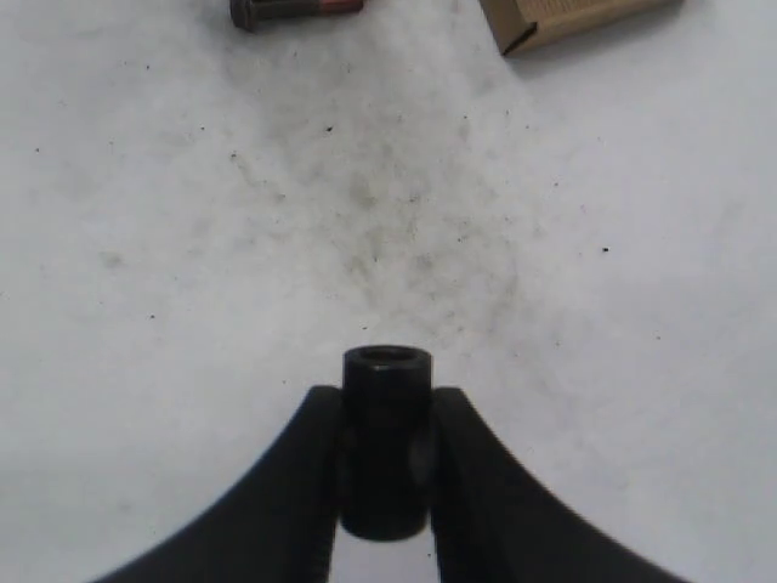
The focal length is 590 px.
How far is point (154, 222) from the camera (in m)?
0.31
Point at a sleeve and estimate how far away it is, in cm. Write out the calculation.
Location: (386, 480)
Opposite edges: (387, 345), (387, 541)
Span in the image = 541 - 345 = 196 px
Actual span ≈ 3.6 cm
Depth = focal length * actual span / span in the image = 590 * 3.6 / 196 = 10.8 cm
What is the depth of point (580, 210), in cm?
36.5
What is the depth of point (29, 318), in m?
0.29
